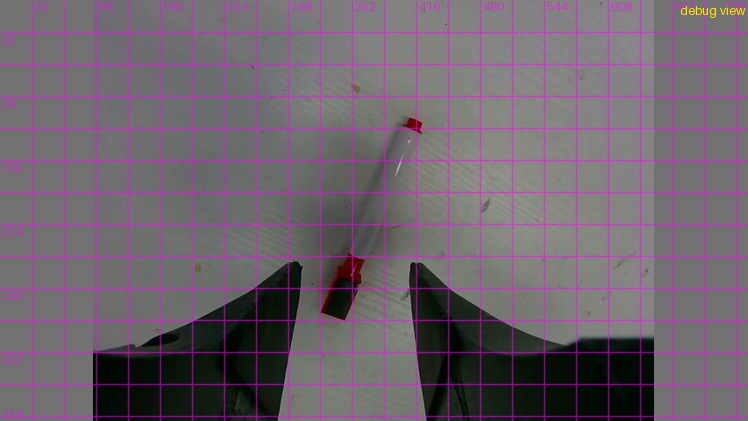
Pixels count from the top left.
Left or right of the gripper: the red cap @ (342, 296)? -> left
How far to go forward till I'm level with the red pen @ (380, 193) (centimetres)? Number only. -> 4.3
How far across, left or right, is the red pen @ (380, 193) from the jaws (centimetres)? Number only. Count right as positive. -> 0.9
